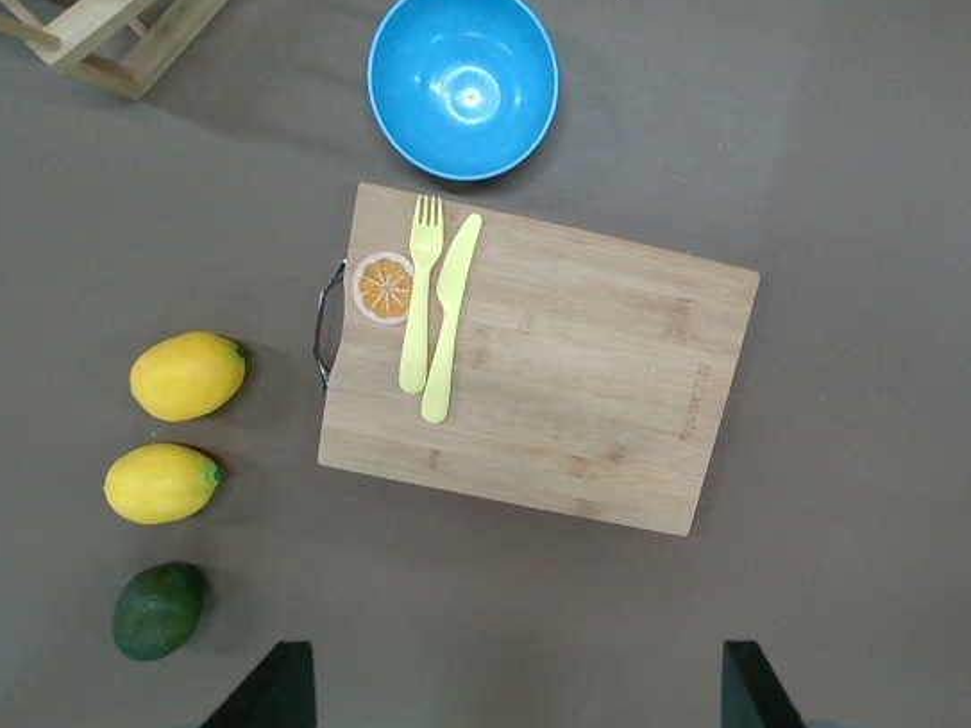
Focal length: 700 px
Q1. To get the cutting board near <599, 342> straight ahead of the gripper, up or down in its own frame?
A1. Up.

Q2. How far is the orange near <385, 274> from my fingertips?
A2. 0.437m.

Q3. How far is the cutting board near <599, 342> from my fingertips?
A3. 0.423m.

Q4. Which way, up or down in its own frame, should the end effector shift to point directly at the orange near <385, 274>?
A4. Up.

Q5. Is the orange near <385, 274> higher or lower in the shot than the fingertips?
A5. Higher.

